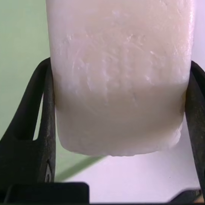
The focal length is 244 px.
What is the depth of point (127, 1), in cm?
9.4
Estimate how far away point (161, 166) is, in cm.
40.4
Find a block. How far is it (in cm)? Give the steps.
Position in the image: (118, 53)
Edges: (51, 60), (190, 58)
Size in pixels = sqrt((190 - 51)**2 + (60 - 58)**2) = 139 px
Real size ~ 5.7 cm
Depth = focal length * real size / size in pixels = 244 * 5.7 / 139 = 10.0 cm
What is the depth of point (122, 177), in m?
0.367
